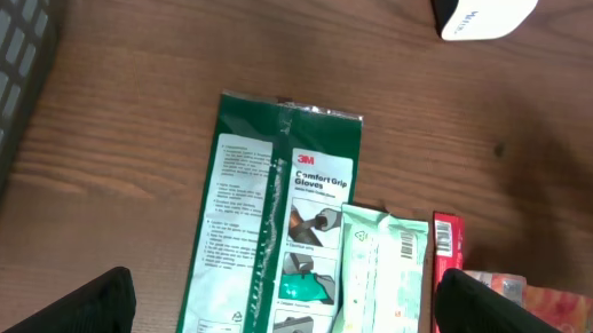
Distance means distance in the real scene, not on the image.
Straight-line distance, the spot at pixel (360, 171) to the spot at pixel (150, 118): 205 mm.
The 3D distance between the spot at pixel (235, 163) and the spot at pixel (25, 103) comes to 182 mm.
The straight-line distance between the spot at pixel (326, 292) and the spot at pixel (479, 320) is 258 mm.
Looking through the camera, the spot at pixel (479, 320) is about 76 mm away.
The depth of the spot at pixel (150, 118) is 341 mm.
